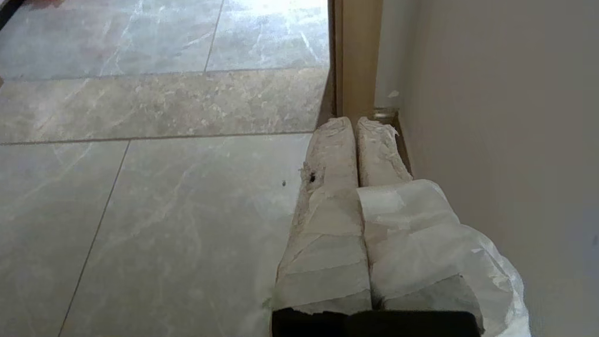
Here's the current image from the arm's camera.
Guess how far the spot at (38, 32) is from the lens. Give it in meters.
Its depth is about 1.311 m.

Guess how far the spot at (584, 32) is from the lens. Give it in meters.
Its depth is about 0.254 m.

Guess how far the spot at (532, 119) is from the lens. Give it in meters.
Its depth is about 0.328 m.

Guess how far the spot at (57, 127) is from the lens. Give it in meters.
Its depth is about 1.044 m.

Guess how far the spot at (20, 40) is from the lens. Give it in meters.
Its depth is about 1.290 m.

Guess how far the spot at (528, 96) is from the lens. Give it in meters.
Its depth is about 0.331 m.

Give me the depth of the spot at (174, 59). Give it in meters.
1.170 m from the camera.

